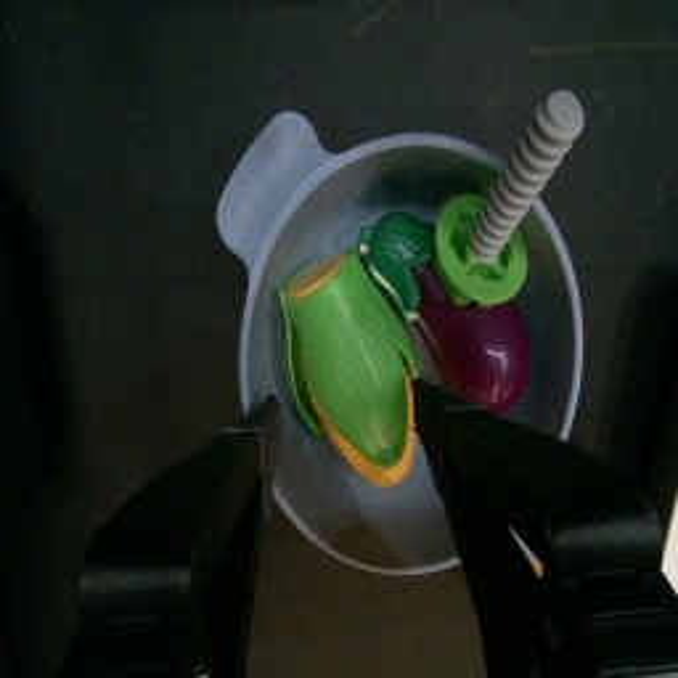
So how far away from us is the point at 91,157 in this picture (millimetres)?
172 mm
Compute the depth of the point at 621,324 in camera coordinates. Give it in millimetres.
182 mm
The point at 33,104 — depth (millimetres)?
168 mm
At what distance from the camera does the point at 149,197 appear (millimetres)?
175 mm
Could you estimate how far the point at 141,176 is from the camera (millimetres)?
173 mm
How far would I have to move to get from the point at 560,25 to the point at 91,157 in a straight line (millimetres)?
193 mm
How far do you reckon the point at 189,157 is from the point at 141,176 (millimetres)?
21 mm
